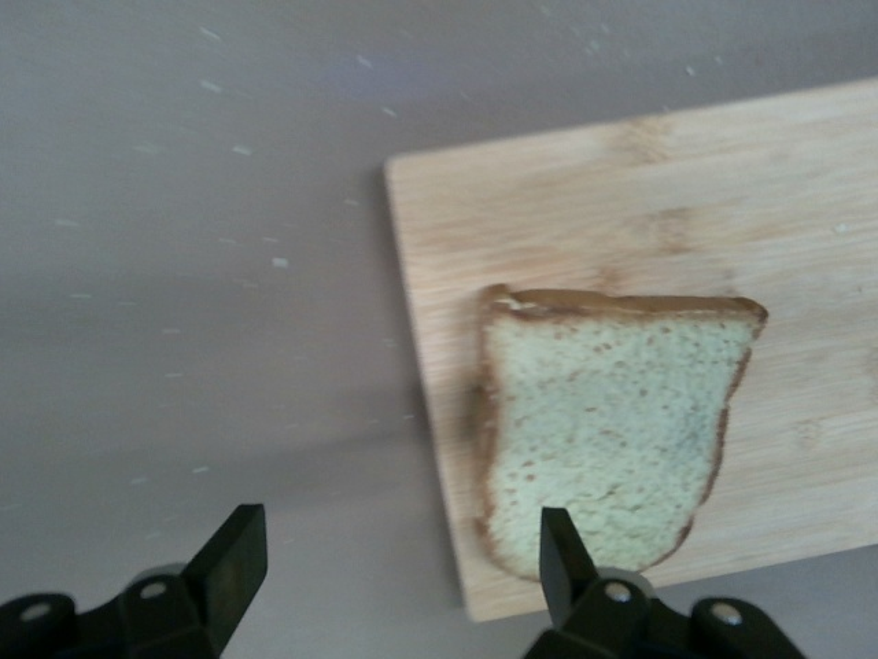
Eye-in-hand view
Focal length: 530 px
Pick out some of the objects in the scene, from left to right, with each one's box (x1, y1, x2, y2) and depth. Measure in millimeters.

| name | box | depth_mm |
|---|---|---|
| wooden cutting board | [387, 80, 878, 621] | 212 |
| bread slice | [477, 286, 767, 579] | 222 |

